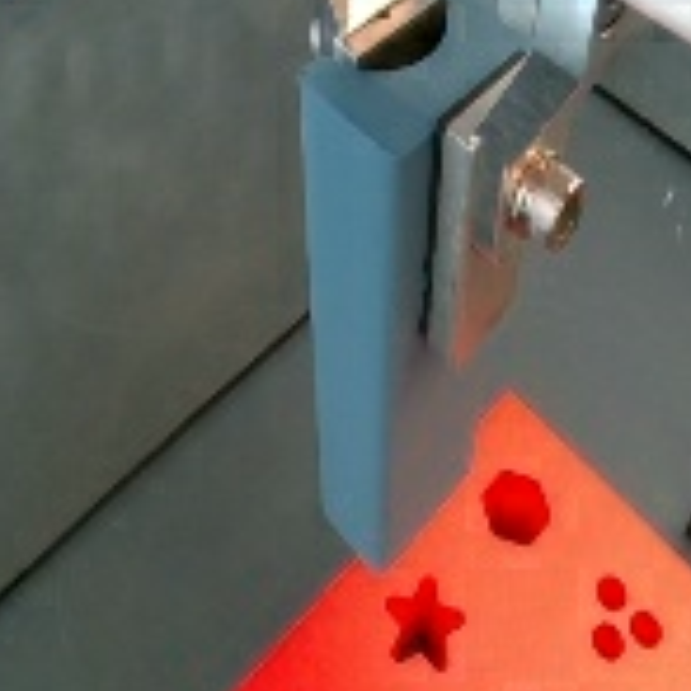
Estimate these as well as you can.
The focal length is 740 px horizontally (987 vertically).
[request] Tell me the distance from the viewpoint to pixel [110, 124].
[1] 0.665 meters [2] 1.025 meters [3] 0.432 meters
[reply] 3
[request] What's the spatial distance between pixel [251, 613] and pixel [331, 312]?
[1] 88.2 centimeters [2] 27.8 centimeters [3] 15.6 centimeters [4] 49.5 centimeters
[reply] 2
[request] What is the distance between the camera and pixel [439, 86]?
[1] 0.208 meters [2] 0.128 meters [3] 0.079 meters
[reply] 2
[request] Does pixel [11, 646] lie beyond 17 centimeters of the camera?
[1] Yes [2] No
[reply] 1
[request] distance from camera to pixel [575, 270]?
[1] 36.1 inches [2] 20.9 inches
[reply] 2
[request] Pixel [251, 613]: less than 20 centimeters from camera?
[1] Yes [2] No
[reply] 2
